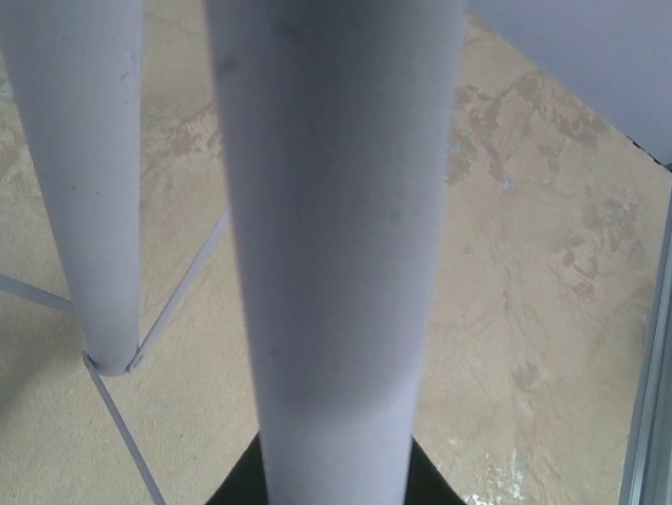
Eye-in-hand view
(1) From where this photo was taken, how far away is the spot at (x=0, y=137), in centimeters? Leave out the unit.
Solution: 25.1
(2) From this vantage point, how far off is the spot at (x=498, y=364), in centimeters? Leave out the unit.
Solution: 31.1
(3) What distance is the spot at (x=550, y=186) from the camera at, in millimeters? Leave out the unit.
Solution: 415
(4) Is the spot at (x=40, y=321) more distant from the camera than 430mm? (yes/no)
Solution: No.
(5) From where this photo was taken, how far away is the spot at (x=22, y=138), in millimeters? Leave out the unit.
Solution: 256
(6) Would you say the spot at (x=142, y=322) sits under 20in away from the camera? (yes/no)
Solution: Yes.
